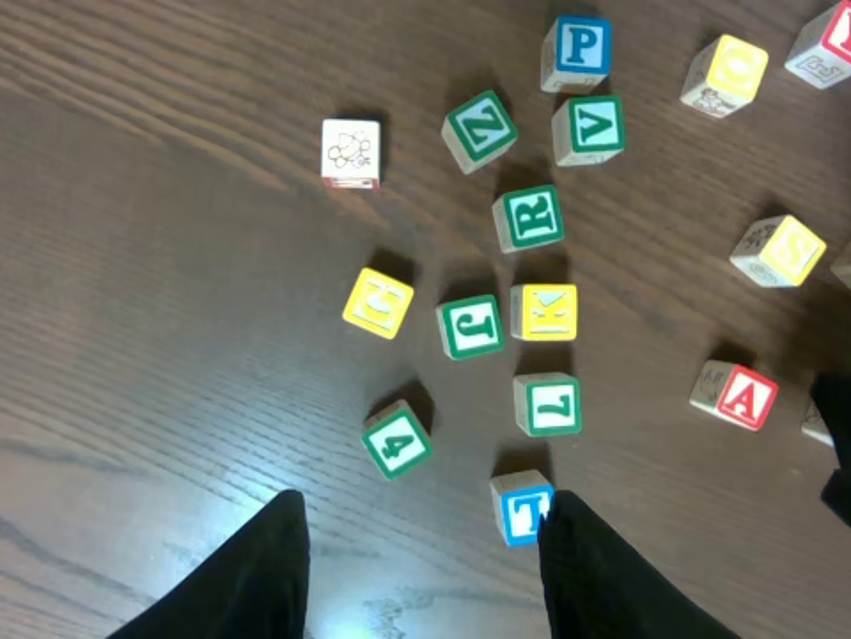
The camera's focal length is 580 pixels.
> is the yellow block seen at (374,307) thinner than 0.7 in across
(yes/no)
no
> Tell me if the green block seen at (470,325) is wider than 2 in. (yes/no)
no
